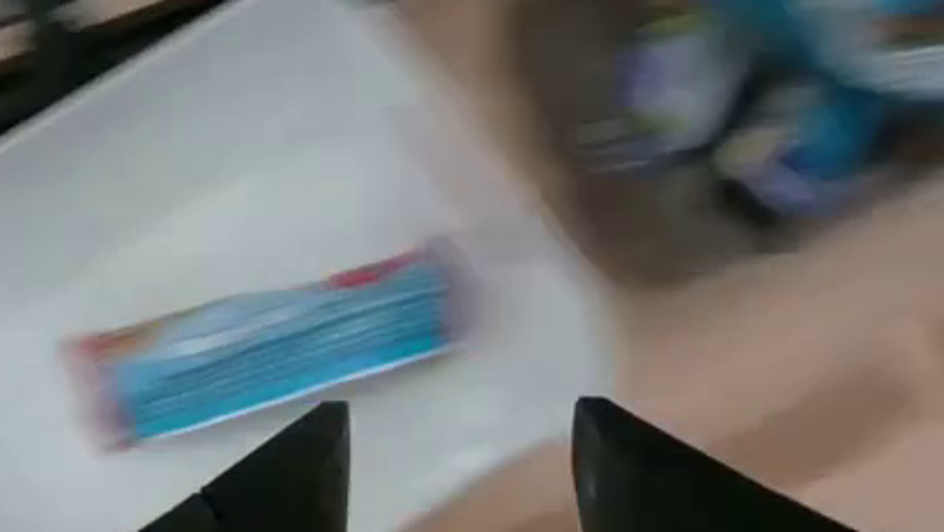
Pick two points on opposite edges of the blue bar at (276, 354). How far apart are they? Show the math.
True size ≈ 3.7 cm
Opposite edges: (259, 292), (289, 401)
Size in pixels = √((289 − 259)² + (401 − 292)²) = 113 px
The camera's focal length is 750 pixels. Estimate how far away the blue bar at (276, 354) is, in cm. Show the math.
Distance = focal length × true size ÷ size in pixels = 750 × 3.7 ÷ 113 = 24.6 cm
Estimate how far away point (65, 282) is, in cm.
25.6
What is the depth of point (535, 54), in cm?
28.3
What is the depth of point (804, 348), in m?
0.263
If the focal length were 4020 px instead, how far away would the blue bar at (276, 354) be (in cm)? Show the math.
Distance = focal length × true size ÷ size in pixels = 4020 × 3.7 ÷ 113 = 131.6 cm
